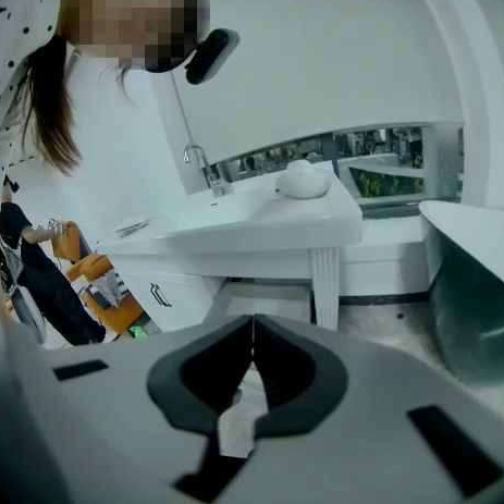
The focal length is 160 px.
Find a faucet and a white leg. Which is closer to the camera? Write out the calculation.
Faucet: at (218, 184), depth ≈ 72.4 cm
White leg: at (324, 282), depth ≈ 29.5 cm
Comparison: 29.5 < 72.4
Closer to the camera: white leg
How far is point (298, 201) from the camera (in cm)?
37.8
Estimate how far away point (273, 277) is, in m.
0.34
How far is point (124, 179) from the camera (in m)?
1.04
